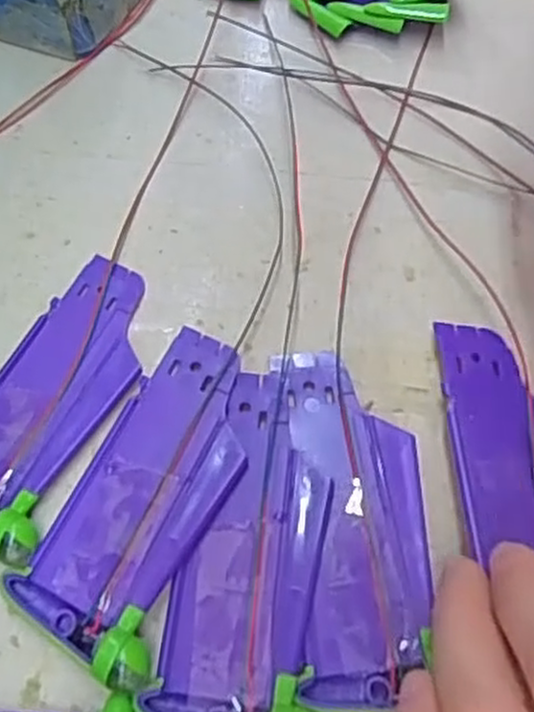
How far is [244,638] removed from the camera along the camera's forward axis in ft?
0.664

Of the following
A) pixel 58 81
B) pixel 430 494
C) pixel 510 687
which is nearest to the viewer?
pixel 510 687

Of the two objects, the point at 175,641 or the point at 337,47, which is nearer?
the point at 175,641

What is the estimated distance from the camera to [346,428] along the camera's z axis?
226 millimetres

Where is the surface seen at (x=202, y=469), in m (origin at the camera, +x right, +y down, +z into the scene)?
(-0.019, 0.030, 0.216)

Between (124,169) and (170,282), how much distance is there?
5.2cm

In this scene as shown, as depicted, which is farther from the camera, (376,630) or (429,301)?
(429,301)

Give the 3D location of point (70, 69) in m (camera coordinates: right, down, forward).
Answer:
(-0.081, -0.117, 0.277)

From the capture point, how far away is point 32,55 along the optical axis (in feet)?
0.914

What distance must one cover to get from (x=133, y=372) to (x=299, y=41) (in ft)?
0.504

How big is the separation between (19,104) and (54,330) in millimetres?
104

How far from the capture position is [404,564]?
21.2 centimetres

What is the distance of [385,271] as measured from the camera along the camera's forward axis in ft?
0.822

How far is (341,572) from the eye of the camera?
0.692ft

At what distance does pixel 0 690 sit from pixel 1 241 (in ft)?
0.438

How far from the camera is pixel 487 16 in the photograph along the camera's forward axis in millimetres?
293

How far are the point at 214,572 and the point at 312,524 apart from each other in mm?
29

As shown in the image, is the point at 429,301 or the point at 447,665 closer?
the point at 447,665

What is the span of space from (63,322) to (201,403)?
52mm

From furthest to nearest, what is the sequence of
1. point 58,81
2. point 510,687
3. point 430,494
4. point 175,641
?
point 58,81 > point 430,494 > point 175,641 > point 510,687

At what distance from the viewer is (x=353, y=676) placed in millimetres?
204

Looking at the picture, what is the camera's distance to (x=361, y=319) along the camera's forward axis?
24.3 centimetres

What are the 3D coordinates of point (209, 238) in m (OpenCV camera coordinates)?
(-0.020, -0.041, 0.250)
